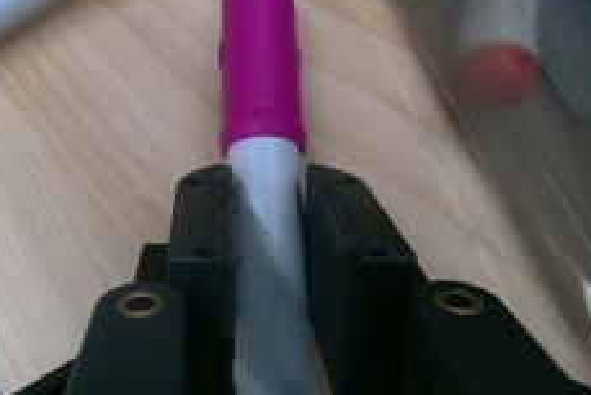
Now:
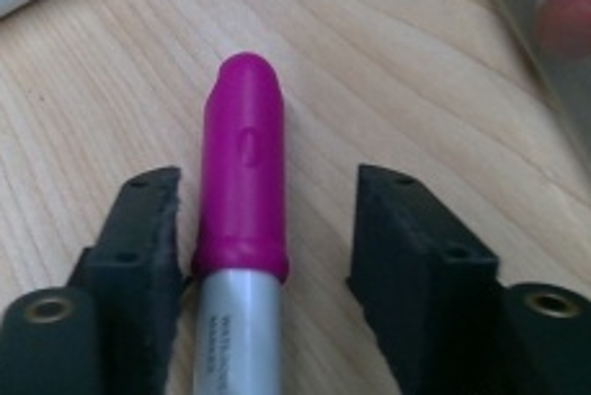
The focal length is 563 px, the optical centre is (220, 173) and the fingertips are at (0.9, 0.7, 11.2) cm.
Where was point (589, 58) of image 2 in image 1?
[509, 108]
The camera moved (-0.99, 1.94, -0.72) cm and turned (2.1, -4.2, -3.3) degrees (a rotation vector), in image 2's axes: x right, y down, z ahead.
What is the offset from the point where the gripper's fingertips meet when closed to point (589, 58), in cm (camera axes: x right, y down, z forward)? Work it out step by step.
In image 1: (509, 108)
Lens distortion: small
With the camera's turn undone = (509, 108) rotated by (-2.1, 4.2, 3.3) degrees = (565, 145)
Disparity in y = 145 - 58 = 87 px
Pixels from centre = 145 - 173 = -28 px
Depth = (focal length * move down - pixels from centre * move ahead) / disparity = (563 * 1.94 - (-28) * (-0.72)) / 87 = (1092.22 - 20.16) / 87 = 1072.06 / 87 = 12.3 cm
Right of the camera = (x - centre x) * depth / focal length = (589 - 220) * 12.3 / 563 = 8.1 cm
Down from the camera = (y - centre y) * depth / focal length = (58 - 173) * 12.3 / 563 = -2.5 cm
Offset = (right, down, depth) - fingertips = (8.1, -2.5, 12.3) - (0.9, 0.7, 11.2) = (7.2, -3.2, 1.1) cm
If I closed now, would that point be between the fingertips? no
